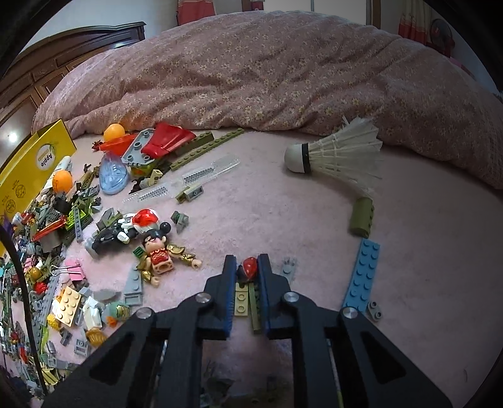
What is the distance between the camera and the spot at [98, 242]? 12.4 centimetres
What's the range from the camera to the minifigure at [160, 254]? 11.8 centimetres
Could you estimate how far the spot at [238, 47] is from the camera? 21.7 centimetres
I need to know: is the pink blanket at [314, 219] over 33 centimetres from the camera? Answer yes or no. no
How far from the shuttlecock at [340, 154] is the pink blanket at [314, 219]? 5.5 centimetres
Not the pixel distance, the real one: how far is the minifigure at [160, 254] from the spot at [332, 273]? 11.3 centimetres
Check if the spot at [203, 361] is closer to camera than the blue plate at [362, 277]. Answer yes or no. yes
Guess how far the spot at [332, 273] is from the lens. 11.1 centimetres
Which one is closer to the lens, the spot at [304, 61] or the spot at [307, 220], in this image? the spot at [307, 220]
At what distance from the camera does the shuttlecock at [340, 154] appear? 13.2 centimetres
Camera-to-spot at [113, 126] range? 23.3 centimetres
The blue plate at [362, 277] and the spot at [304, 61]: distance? 27.1 centimetres
